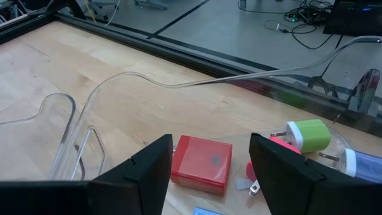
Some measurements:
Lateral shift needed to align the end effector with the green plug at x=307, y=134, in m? 0.099 m right.
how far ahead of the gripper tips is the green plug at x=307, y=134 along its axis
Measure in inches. 2.6 in.
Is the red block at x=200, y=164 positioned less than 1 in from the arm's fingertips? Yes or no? No.
